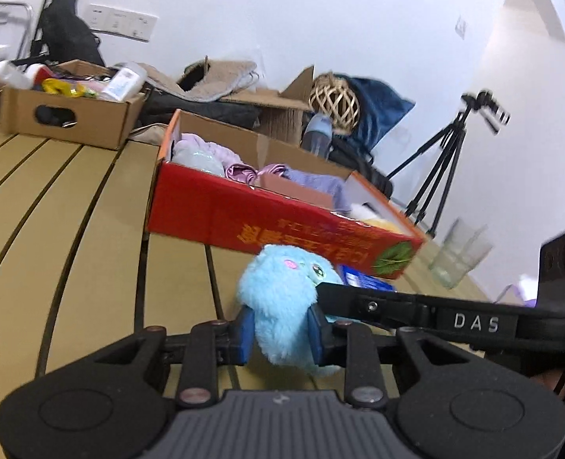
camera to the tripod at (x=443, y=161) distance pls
Relative to the camera, the tripod at (x=443, y=161) sits at a depth of 104.5 cm.
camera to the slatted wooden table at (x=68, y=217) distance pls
Relative to the camera, the slatted wooden table at (x=68, y=217) sits at a depth of 21.0 cm.
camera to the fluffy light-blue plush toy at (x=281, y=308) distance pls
Relative to the camera, the fluffy light-blue plush toy at (x=281, y=308) sits at a depth of 13.9 cm.
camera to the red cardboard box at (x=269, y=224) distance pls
Relative to the camera, the red cardboard box at (x=269, y=224) sits at a depth of 26.9 cm.
